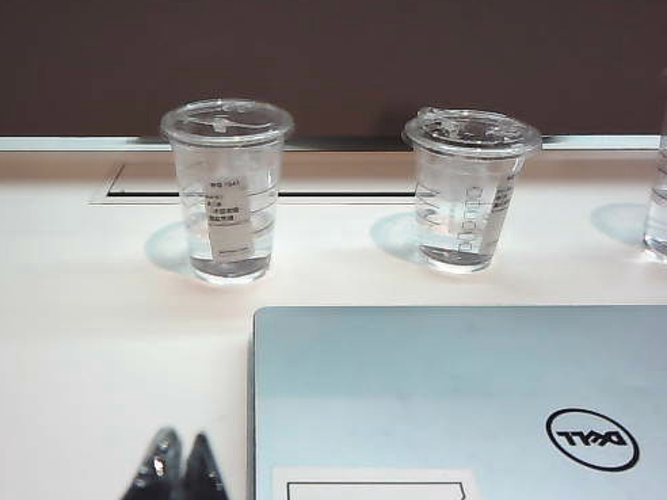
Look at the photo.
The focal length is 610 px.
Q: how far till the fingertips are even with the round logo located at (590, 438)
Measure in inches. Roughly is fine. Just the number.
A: 6
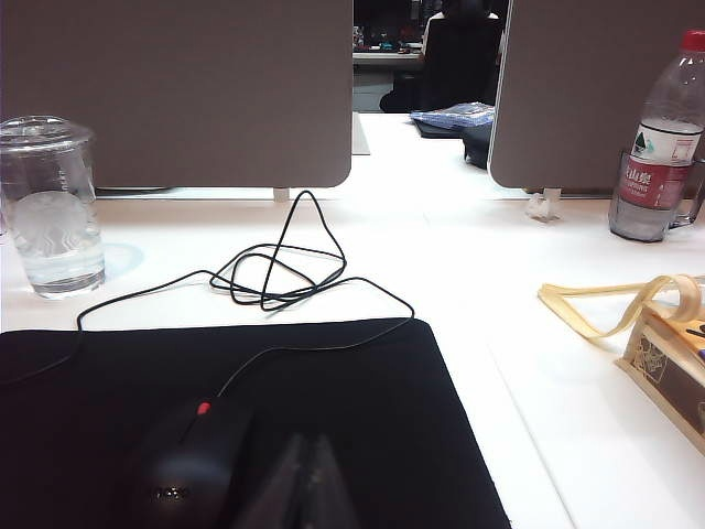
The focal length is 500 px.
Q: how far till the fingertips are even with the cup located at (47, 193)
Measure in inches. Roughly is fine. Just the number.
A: 13
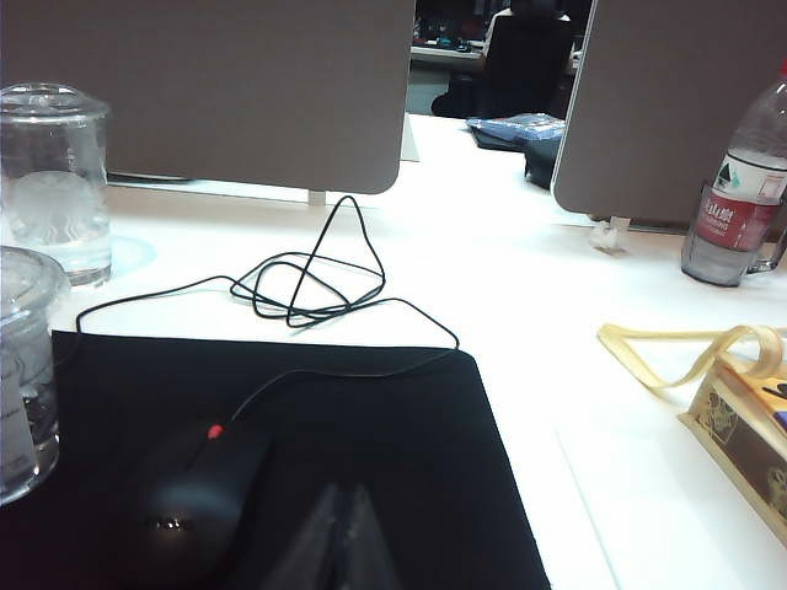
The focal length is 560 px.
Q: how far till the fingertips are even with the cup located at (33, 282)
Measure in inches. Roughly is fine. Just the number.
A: 6
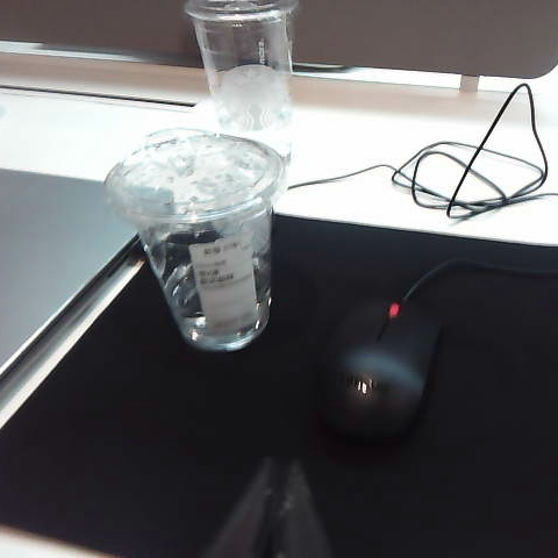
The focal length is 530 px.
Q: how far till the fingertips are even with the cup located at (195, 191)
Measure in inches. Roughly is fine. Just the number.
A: 7
